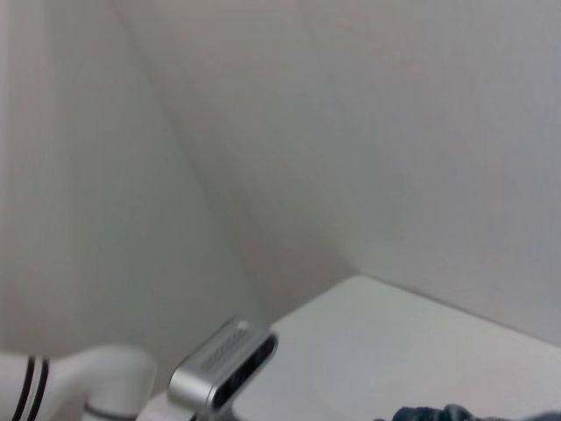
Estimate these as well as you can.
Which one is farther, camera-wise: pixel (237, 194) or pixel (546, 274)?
pixel (237, 194)
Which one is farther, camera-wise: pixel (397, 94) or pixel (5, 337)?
pixel (5, 337)
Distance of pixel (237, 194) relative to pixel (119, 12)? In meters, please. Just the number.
0.57
